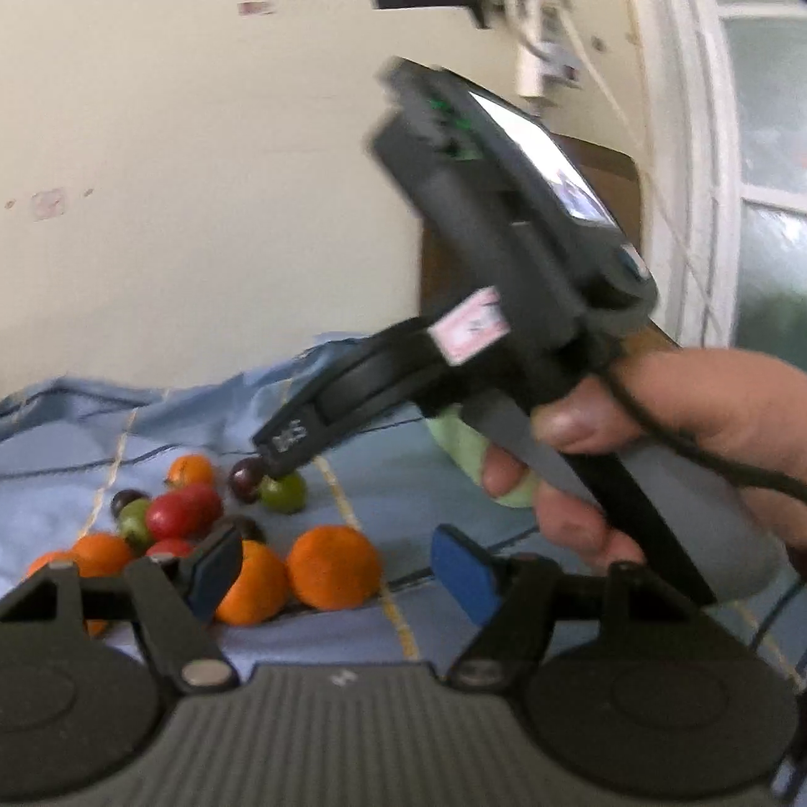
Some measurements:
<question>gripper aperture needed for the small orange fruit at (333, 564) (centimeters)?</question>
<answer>I'd estimate 3.8 cm.</answer>
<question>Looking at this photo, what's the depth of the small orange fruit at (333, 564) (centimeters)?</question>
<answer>The camera is 17.7 cm from the small orange fruit at (333, 564).</answer>
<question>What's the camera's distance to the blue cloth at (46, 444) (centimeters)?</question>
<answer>Maybe 32.5 cm.</answer>
